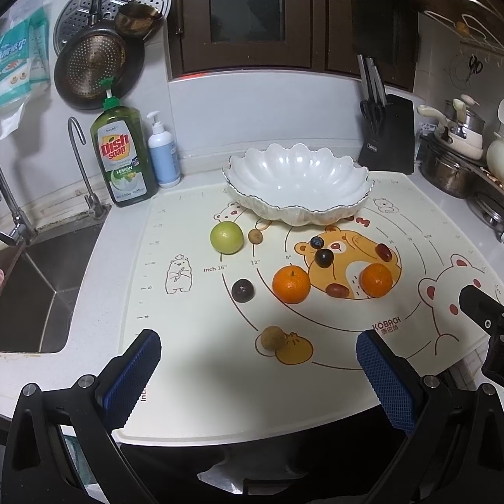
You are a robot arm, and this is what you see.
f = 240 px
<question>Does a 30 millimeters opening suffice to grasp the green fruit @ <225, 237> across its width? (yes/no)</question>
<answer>No</answer>
